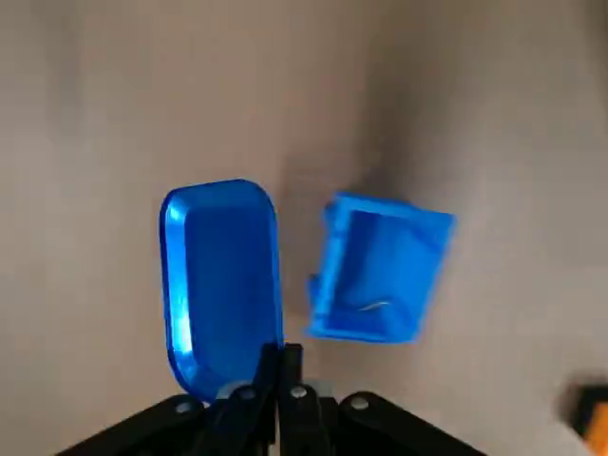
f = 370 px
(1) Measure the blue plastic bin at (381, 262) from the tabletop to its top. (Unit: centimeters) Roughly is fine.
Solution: It stands 8 centimeters high.
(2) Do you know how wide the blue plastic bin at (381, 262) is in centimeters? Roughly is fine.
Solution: My estimate is 11 centimeters.
